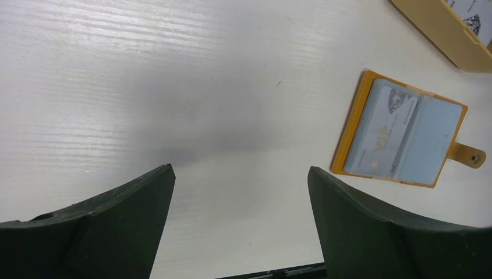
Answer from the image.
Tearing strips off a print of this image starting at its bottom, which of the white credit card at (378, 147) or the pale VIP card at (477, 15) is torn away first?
The white credit card

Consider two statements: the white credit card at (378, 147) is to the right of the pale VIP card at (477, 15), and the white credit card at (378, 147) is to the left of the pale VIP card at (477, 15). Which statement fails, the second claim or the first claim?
The first claim

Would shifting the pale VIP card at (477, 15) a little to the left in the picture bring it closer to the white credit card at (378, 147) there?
Yes

